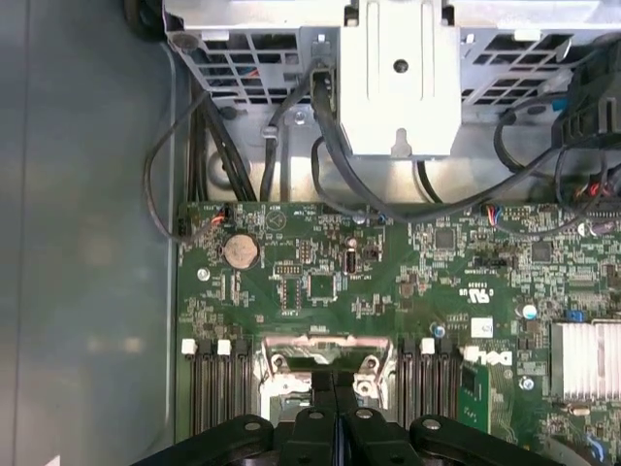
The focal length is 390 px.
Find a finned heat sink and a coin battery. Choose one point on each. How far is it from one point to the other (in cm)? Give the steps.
Finned heat sink: pixel (584, 359), depth ≈ 21.9 cm
Coin battery: pixel (240, 250), depth ≈ 22.8 cm
Offset in the image plane ≈ 20.9 cm
Depth offset = 22.8 − 21.9 = 0.9 cm
Distance = √(offset in the image plane² + depth offset²) = √(20.9² + 0.9²) = 20.9 cm
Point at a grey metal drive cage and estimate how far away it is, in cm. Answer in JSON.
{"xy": [400, 79], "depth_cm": 15.3}
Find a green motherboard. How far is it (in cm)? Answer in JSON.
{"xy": [320, 291], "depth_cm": 23.2}
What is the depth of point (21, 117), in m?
0.107
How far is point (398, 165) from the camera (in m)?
0.247
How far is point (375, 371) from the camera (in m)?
0.229
